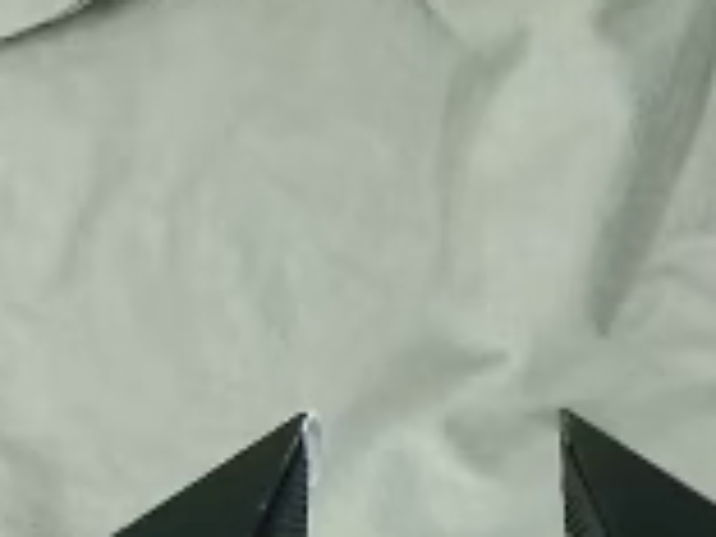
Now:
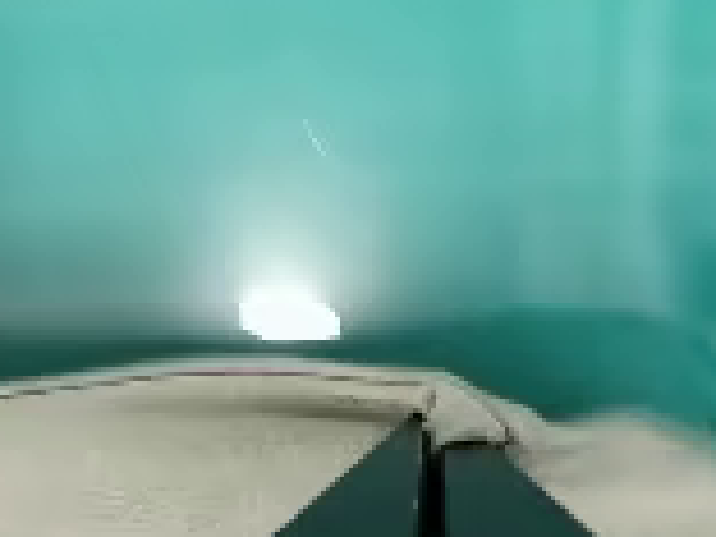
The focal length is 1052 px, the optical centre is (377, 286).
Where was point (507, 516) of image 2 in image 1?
on the gripper
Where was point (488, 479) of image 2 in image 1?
on the gripper
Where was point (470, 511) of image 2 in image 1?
on the gripper
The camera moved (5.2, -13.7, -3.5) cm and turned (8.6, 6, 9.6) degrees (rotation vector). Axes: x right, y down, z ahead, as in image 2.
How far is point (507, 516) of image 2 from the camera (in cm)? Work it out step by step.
In image 1: it moves with the camera, so can't triangulate
Depth by eye ~ 12.9 cm
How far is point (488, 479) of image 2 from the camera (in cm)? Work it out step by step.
In image 1: it moves with the camera, so can't triangulate
Depth by eye ~ 14.1 cm
